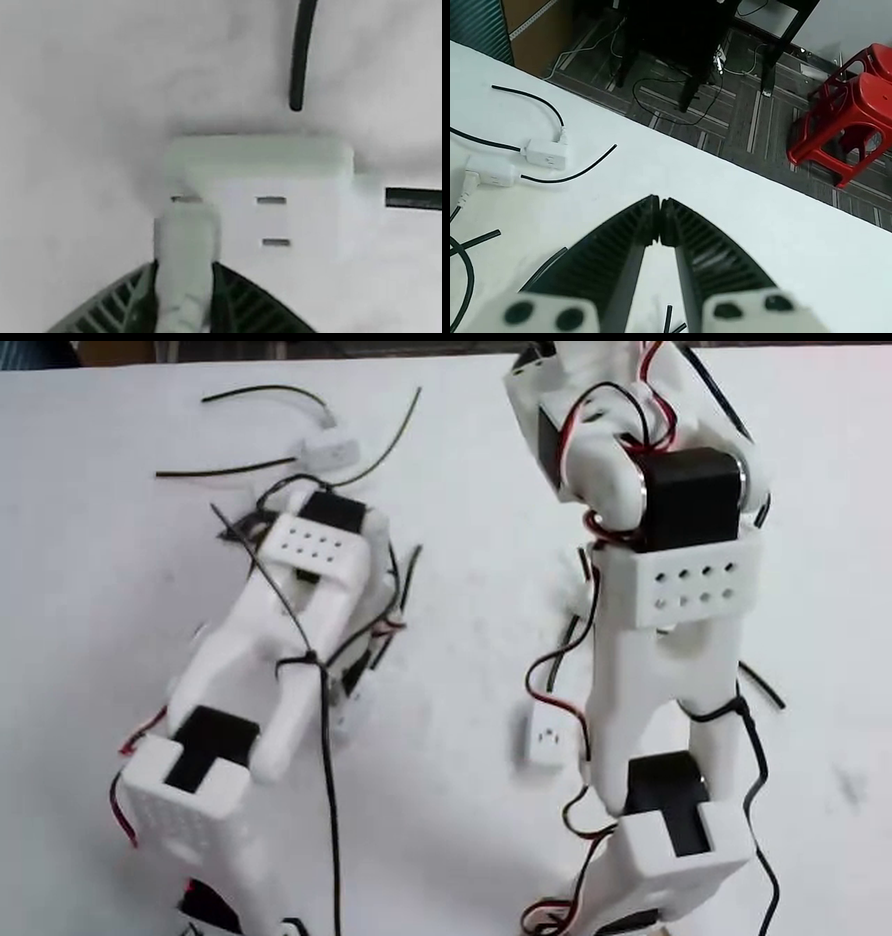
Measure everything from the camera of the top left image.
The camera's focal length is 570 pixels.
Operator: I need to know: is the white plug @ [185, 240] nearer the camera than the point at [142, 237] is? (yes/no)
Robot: Yes.
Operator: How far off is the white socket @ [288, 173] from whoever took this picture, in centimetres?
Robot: ~13.6 cm.
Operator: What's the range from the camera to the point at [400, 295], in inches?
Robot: ~6.5 in.
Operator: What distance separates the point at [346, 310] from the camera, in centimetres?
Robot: ~17.2 cm.
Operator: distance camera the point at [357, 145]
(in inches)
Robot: ~5.8 in.
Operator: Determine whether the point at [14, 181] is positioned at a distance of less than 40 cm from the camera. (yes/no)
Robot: Yes.
